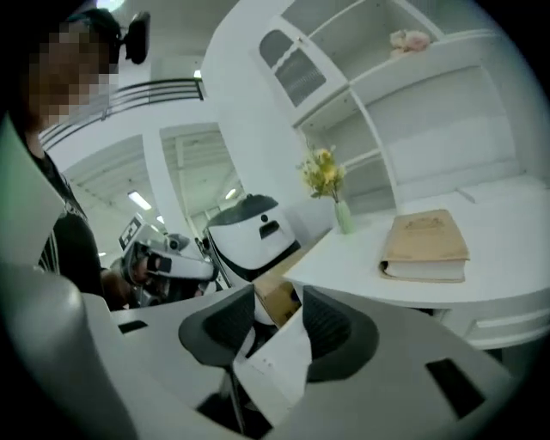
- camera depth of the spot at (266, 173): 122.0cm
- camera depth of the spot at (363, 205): 67.5cm
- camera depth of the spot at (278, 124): 91.0cm
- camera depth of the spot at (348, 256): 34.7cm
